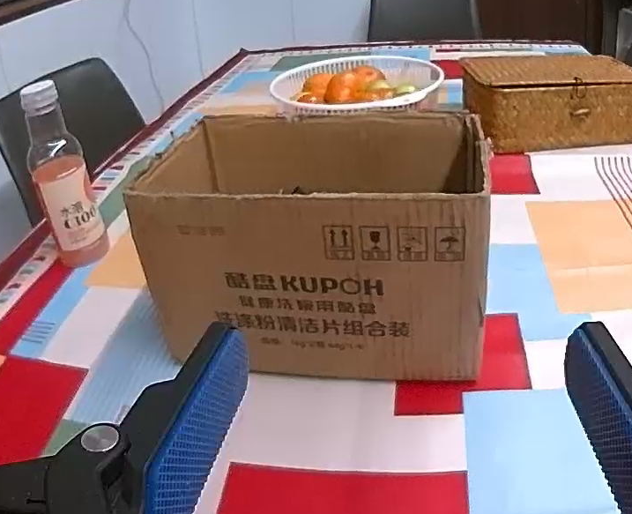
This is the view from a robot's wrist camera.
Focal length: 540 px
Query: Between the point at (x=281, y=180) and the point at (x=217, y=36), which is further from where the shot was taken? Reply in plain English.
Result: It would be the point at (x=217, y=36).
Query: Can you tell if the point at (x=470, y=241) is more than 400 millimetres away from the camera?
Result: no
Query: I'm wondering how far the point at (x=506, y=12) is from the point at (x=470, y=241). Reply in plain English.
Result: Straight line: 2448 millimetres.
